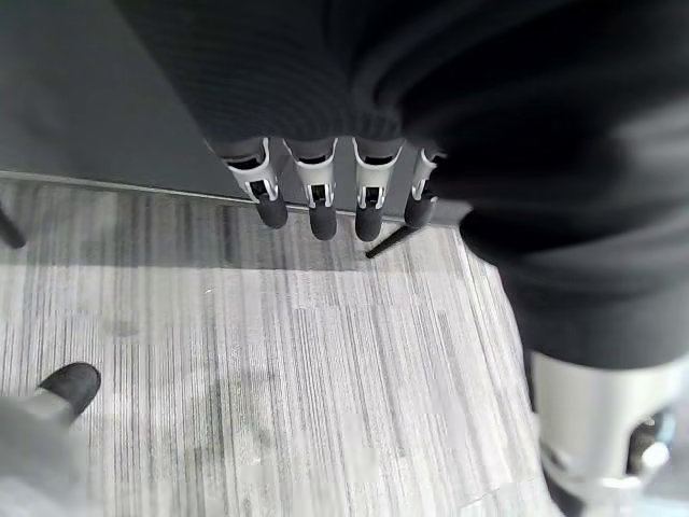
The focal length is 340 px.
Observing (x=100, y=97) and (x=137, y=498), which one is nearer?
(x=100, y=97)

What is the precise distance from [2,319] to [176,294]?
23.1cm

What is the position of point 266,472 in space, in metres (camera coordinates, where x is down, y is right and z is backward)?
(0.342, -0.148, -0.597)

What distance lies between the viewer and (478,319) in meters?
1.00

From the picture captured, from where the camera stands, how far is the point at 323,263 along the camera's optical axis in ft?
2.60

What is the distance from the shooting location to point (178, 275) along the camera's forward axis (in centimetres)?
62.0

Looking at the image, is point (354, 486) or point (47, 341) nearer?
point (47, 341)

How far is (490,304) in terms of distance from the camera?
105.5 centimetres

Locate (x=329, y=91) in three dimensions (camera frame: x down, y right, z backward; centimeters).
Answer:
(-3.8, -0.4, -6.8)

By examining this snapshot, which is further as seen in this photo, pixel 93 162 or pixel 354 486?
pixel 354 486

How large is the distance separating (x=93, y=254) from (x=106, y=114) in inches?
14.86

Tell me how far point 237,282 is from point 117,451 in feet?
1.07

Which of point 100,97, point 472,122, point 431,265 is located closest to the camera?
point 472,122

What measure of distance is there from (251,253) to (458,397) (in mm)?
630

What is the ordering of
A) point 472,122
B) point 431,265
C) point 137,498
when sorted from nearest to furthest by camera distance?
point 472,122, point 137,498, point 431,265

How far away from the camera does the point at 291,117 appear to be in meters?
0.08

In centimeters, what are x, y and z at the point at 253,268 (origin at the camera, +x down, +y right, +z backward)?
(-2.3, -20.2, -69.6)

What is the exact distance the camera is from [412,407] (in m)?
0.79

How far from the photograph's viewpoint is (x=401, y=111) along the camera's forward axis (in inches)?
2.62

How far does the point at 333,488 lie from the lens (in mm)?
644

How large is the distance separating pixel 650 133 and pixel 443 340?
0.91 m

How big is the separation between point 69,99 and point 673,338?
1.235 feet

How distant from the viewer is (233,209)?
71.5 centimetres
